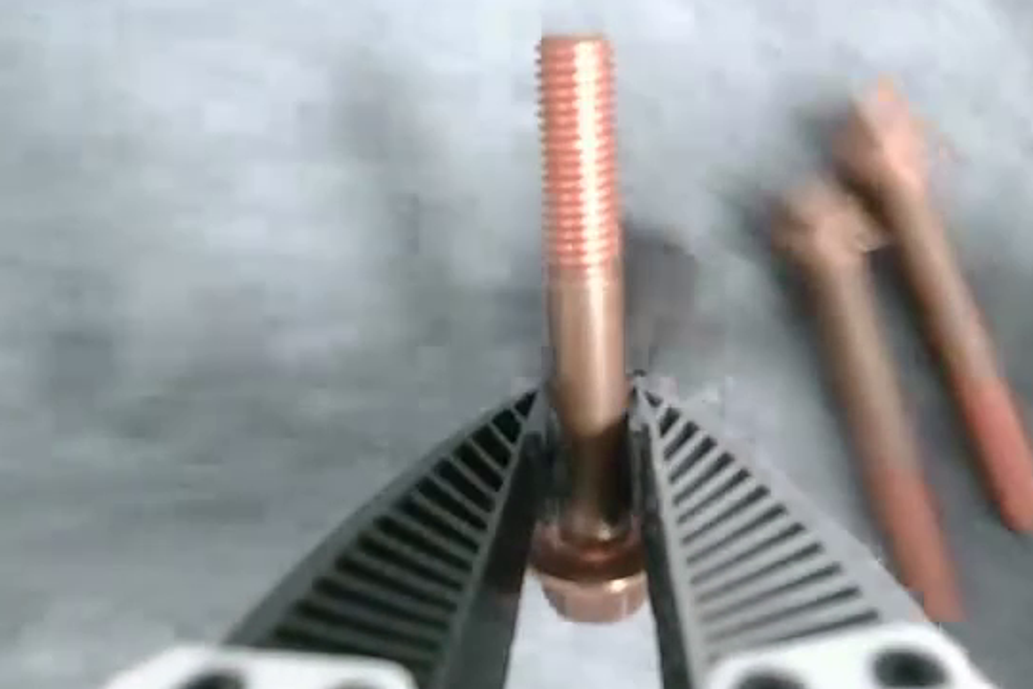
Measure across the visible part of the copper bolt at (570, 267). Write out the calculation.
Actual size ≈ 7.9 cm
Edge pixels: (556, 36), (592, 621)
Size in pixels = √((592 − 556)² + (621 − 36)²) = 586 px
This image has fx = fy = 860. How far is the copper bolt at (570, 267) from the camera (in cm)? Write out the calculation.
Depth = focal length × actual size ÷ size in pixels = 860 × 7.9 ÷ 586 = 11.6 cm
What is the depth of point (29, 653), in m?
0.140
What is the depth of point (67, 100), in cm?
14.4
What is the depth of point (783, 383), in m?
0.144
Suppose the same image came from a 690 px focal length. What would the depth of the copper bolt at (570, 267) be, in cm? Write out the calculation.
Depth = focal length × actual size ÷ size in pixels = 690 × 7.9 ÷ 586 = 9.3 cm
